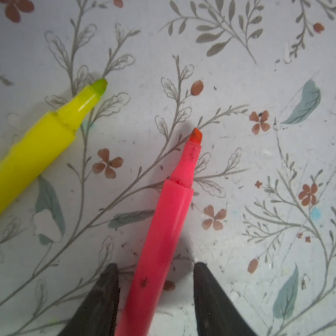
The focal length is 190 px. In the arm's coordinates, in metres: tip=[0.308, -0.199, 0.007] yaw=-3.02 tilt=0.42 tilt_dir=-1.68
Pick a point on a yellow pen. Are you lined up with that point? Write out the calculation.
Yellow pen: pixel (6, 179)
Spot straight below the gripper: (156, 274)
Error right in the picture: about -0.062 m
Error up in the picture: about 0.047 m
Picture right, in the arm's axes = (cos(yaw), sin(yaw)) = (cos(-3.02), sin(-3.02)) = (-0.993, -0.121)
Picture up, in the arm's axes = (-sin(yaw), cos(yaw)) = (0.121, -0.993)
Move = error right * picture right + error up * picture up = -0.062 * (-0.993, -0.121) + 0.047 * (0.121, -0.993) = (0.067, -0.039) m
New position = tip + move = (0.308, -0.199) + (0.067, -0.039) = (0.375, -0.238) m
Distance to move = sqrt(0.067^2 + (-0.039)^2) = 0.078 m
Lined up (within 0.02 m)? 0.078 >= 0.02, so no
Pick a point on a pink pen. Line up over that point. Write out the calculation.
Pink pen: pixel (167, 221)
Spot straight below the gripper: (156, 274)
Error right in the picture: about 0.005 m
Error up in the picture: about 0.029 m
Picture right, in the arm's axes = (cos(yaw), sin(yaw)) = (cos(-3.02), sin(-3.02)) = (-0.993, -0.121)
Picture up, in the arm's axes = (-sin(yaw), cos(yaw)) = (0.121, -0.993)
Move = error right * picture right + error up * picture up = 0.005 * (-0.993, -0.121) + 0.029 * (0.121, -0.993) = (-0.001, -0.029) m
New position = tip + move = (0.308, -0.199) + (-0.001, -0.029) = (0.307, -0.228) m
Distance to move = sqrt((-0.001)^2 + (-0.029)^2) = 0.029 m
Lined up already (within 0.02 m)? 0.029 >= 0.02, so no
